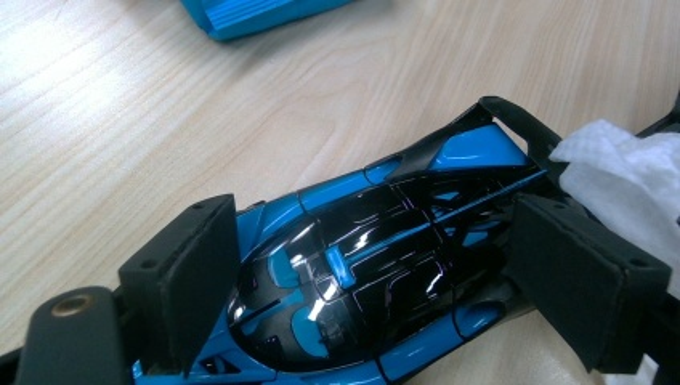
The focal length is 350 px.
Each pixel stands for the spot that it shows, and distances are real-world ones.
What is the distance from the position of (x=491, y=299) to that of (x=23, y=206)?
16.8 centimetres

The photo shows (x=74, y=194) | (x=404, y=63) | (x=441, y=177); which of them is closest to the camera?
(x=441, y=177)

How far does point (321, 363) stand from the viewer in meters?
0.09

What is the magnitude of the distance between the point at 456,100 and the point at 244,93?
0.337 ft

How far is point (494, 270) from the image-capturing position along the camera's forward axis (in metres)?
0.09

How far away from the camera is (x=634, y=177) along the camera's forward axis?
8.8 centimetres

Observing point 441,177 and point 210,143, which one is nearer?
point 441,177

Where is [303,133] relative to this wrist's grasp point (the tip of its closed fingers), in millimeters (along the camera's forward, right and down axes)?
(42, -26, -34)

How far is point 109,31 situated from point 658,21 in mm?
318

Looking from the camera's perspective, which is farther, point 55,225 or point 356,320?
point 55,225

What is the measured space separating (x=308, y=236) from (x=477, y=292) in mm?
49

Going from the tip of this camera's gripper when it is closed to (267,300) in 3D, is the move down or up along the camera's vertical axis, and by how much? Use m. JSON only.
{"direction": "down", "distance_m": 0.019}

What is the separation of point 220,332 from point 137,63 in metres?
0.15

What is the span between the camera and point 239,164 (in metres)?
0.15

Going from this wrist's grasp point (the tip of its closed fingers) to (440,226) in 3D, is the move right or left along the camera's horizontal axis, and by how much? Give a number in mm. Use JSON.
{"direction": "right", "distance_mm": 19}

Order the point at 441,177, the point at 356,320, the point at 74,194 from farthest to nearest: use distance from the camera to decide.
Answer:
the point at 74,194 → the point at 441,177 → the point at 356,320

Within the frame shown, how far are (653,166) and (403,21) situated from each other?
0.15 m

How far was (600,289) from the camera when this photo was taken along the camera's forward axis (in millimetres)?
62

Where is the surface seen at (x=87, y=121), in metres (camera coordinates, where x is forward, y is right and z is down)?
(0.153, -0.112, -0.032)

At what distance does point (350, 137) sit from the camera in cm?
15.6

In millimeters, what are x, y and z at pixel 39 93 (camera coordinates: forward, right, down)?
(159, -139, -46)

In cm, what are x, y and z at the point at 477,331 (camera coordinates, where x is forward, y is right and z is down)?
(9.6, 3.8, 3.8)

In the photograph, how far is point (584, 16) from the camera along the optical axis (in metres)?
0.21

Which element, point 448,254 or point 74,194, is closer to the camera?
point 448,254

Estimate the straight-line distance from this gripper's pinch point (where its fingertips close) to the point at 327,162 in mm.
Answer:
43

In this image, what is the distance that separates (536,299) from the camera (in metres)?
0.08

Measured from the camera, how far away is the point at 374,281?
92 mm
